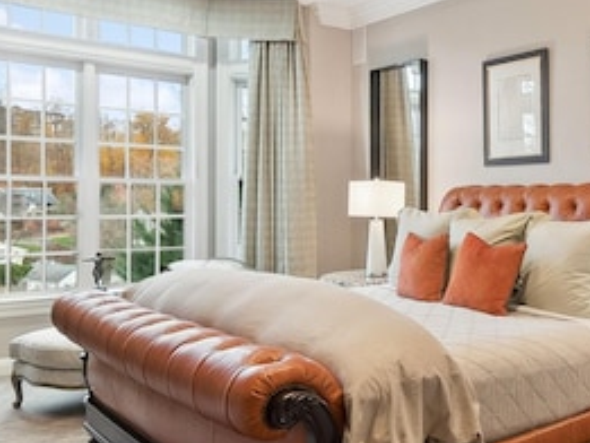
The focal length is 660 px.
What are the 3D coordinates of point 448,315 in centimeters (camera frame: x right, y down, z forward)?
(69, 42, 287)

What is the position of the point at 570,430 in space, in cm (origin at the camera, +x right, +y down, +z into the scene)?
(102, 78, 226)

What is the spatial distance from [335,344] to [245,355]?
239 mm

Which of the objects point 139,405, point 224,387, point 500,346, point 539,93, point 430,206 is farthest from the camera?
point 430,206

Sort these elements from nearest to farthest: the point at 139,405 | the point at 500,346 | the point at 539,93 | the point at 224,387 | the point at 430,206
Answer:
the point at 224,387, the point at 500,346, the point at 139,405, the point at 539,93, the point at 430,206

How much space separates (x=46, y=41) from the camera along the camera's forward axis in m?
5.47

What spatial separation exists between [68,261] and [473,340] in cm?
403

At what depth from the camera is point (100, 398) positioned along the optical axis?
328cm

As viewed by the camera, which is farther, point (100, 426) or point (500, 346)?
point (100, 426)

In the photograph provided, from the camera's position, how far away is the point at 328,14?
18.6 ft

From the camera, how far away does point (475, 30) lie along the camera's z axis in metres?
4.42

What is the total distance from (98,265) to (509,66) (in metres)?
3.20

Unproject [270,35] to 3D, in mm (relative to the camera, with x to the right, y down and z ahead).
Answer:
(-151, -1529, 5618)

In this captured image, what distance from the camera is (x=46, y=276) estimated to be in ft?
18.2

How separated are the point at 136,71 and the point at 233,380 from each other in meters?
4.53

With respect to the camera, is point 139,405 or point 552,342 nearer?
point 552,342

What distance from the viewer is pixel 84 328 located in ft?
9.57

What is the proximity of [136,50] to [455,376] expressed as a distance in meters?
4.64

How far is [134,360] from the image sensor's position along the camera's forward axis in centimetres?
237

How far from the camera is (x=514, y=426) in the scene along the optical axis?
2.12 metres

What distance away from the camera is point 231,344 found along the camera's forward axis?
6.70 ft

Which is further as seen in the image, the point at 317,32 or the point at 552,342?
the point at 317,32

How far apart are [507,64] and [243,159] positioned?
2.63 metres
